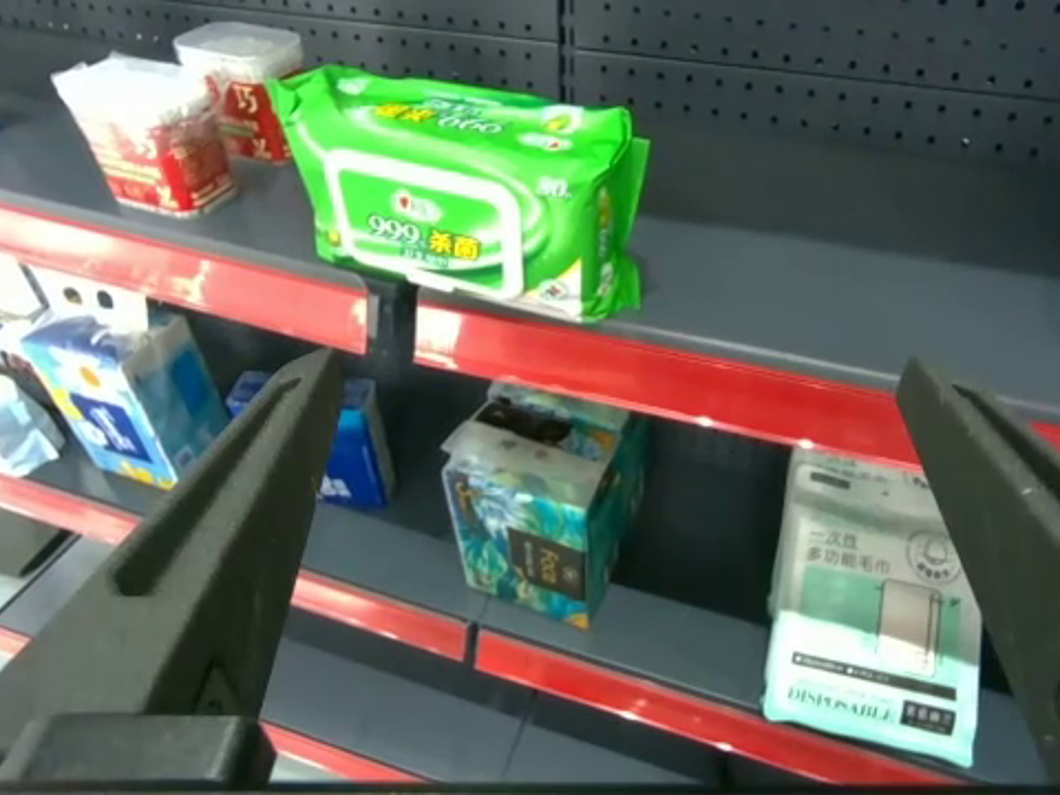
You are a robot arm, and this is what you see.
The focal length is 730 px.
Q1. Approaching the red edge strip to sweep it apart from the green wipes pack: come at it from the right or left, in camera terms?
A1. Left

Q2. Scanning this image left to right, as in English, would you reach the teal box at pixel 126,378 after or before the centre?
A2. Before

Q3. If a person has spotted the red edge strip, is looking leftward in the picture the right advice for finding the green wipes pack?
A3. Yes

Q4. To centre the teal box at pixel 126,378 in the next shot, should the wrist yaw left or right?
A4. Left

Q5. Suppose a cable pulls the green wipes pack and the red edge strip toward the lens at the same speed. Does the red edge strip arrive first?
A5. No

